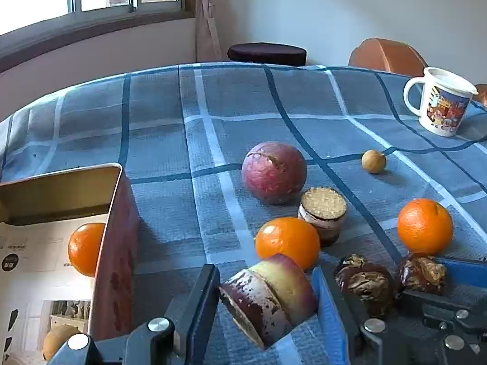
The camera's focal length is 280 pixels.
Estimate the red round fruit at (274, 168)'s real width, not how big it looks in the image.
5 cm.
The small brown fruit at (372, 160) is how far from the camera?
27 cm.
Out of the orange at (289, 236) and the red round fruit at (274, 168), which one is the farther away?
The red round fruit.
